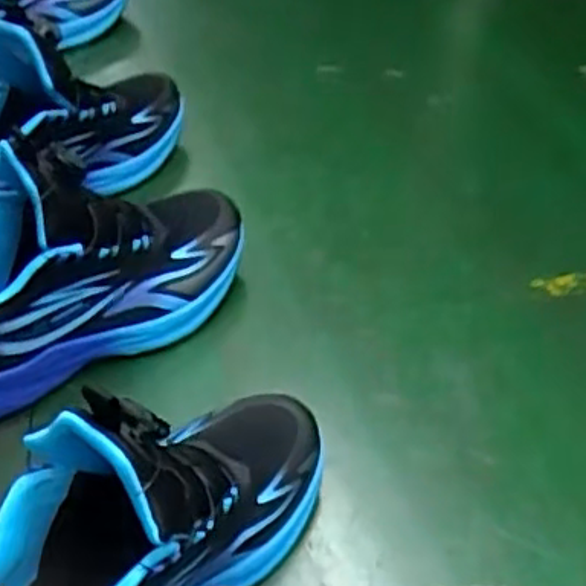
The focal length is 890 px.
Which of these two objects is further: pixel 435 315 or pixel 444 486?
pixel 435 315

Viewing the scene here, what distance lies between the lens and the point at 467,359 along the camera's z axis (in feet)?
2.099

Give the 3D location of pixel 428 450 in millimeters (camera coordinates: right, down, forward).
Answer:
(83, 100, 569)

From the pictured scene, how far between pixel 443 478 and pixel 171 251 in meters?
0.236

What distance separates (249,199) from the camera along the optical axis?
741 mm

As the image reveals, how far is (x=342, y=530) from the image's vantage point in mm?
528

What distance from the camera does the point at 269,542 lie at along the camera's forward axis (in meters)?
0.484

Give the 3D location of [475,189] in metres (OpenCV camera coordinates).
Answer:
(0.158, -0.088, 0.828)

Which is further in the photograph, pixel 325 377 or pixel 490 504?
pixel 325 377

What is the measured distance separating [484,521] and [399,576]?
0.217 feet

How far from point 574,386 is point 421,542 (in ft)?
0.580

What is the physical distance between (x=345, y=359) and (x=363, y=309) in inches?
2.15

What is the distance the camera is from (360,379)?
0.624 m

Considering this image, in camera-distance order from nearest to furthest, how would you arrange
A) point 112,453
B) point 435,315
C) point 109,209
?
point 112,453 → point 109,209 → point 435,315

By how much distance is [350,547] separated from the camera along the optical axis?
51.9 centimetres

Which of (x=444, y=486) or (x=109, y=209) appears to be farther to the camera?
(x=109, y=209)

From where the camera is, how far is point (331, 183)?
0.811 m

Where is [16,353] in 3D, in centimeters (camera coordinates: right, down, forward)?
(-17.6, 3.8, 55.2)

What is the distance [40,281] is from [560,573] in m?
0.348

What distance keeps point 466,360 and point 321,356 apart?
99mm

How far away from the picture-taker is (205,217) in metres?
0.652

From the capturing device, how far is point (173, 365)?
615 mm

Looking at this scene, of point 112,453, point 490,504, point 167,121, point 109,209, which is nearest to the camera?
point 112,453
